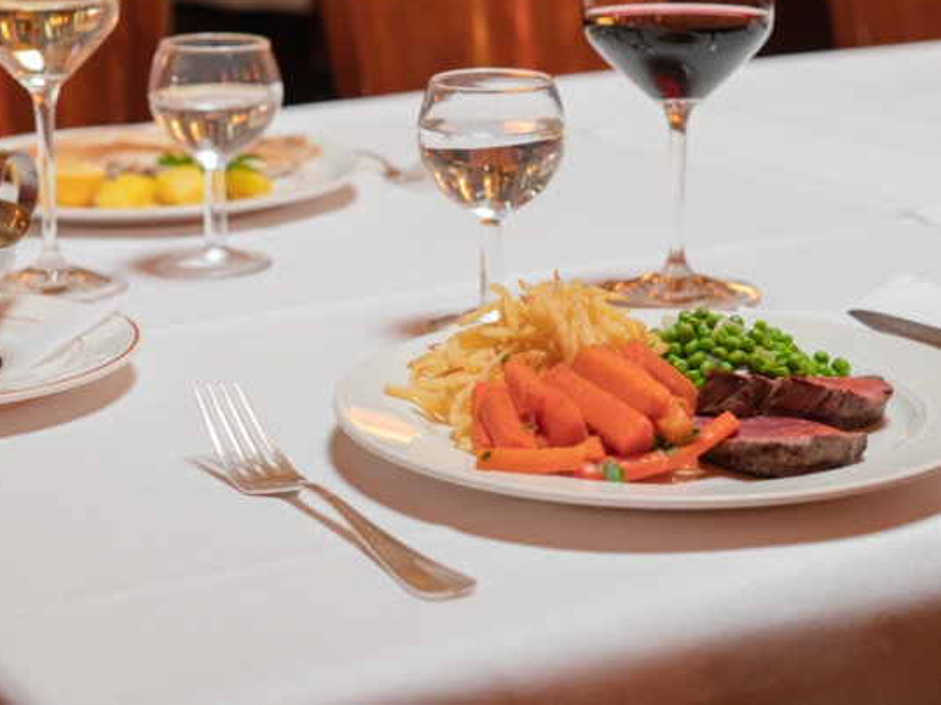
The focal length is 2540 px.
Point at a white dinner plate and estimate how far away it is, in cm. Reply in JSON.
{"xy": [283, 189], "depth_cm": 156.1}
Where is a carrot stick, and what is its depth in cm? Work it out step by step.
Pixel: (666, 456)
Edge pixels: (585, 479), (737, 428)
Span in the image = √((737 - 585)² + (479 - 428)²) = 160 px
Physical span ≈ 6.5 cm
Distance = focal length · physical span / span in the image = 2540 · 6.5 / 160 = 103.2 cm
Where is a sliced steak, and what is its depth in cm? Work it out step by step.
Pixel: (786, 447)
Edge pixels: (702, 456), (866, 444)
Span in the image = √((866 - 702)² + (456 - 444)²) = 164 px
Physical span ≈ 6.6 cm
Distance = focal length · physical span / span in the image = 2540 · 6.6 / 164 = 102.2 cm
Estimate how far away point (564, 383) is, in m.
1.05
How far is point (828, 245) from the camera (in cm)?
143.3
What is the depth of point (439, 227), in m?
1.50
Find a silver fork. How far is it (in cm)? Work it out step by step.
Pixel: (281, 479)
Edge pixels: (194, 395), (456, 597)
Span in the image = √((456 - 194)² + (597 - 395)²) = 331 px
Physical span ≈ 13.8 cm
Distance = focal length · physical span / span in the image = 2540 · 13.8 / 331 = 105.9 cm
